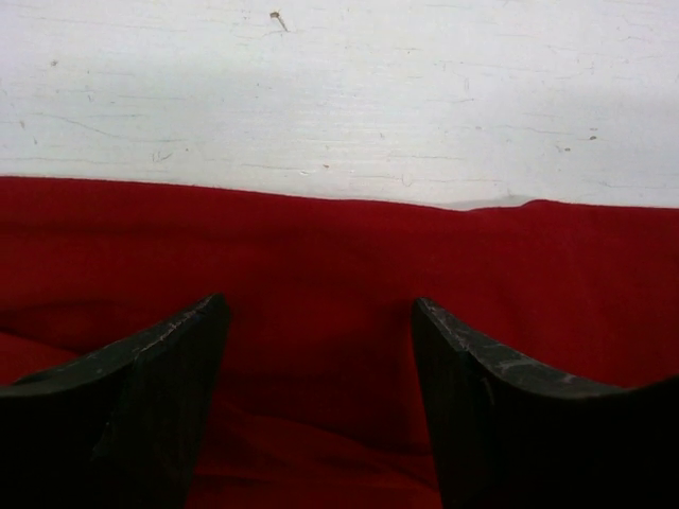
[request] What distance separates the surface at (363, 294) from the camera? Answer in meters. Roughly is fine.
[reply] Roughly 0.16 meters from the viewpoint.
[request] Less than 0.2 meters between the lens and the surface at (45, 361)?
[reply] Yes
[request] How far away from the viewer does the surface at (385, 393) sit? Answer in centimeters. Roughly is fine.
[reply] Depth: 15 centimeters.
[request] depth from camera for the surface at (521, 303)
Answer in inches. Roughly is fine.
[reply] I'd estimate 6 inches.
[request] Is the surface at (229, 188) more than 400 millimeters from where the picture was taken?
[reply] No
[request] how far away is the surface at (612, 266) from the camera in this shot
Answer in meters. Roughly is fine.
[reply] I'd say 0.18 meters.
